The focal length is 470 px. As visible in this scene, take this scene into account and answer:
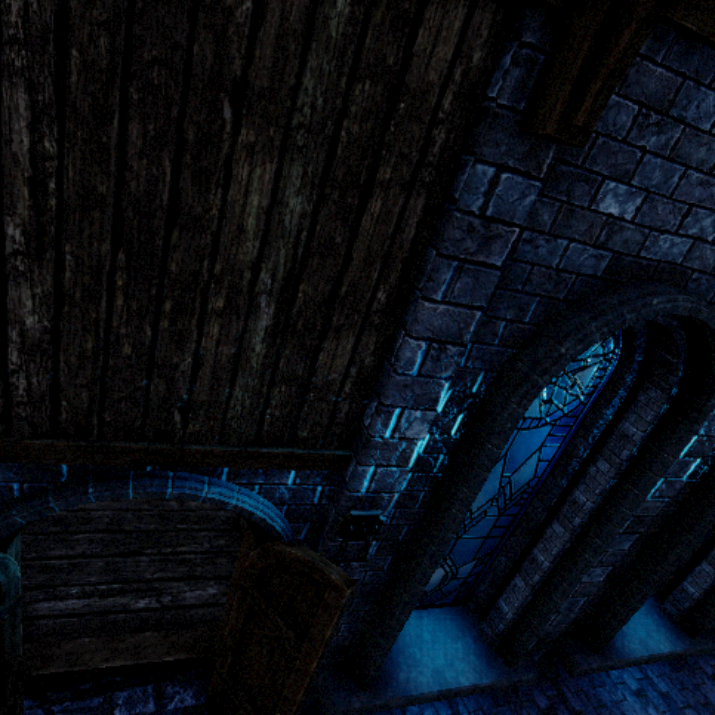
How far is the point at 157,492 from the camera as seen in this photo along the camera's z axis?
278cm

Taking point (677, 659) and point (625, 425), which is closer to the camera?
point (625, 425)

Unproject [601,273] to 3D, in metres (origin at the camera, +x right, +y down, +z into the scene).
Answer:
(1.50, -0.52, 3.11)

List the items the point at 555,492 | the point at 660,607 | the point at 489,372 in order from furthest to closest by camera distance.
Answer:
the point at 660,607
the point at 555,492
the point at 489,372

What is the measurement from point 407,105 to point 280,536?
2.79 meters

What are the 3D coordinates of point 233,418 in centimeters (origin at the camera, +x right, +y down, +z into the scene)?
(-76, 37, 281)

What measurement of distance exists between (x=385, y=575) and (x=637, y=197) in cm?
330

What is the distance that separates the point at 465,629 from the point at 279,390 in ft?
13.5

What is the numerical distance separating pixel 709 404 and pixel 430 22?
332cm

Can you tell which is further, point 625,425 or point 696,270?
point 625,425

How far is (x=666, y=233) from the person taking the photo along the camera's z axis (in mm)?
3119

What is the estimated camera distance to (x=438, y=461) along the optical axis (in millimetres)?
3514

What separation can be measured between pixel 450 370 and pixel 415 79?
1.60m

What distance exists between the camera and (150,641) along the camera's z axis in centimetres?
459

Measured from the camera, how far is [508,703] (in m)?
5.45

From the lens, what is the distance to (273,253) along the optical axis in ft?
7.87

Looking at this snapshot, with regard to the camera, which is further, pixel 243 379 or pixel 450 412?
pixel 450 412

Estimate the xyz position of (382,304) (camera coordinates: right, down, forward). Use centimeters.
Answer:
(13, -31, 277)

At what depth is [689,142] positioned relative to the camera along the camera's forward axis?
9.29 ft

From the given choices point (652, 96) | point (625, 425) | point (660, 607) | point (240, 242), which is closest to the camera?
point (240, 242)

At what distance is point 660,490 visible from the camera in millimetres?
4621

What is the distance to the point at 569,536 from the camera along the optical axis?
14.9ft

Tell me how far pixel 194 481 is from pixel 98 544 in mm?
3555
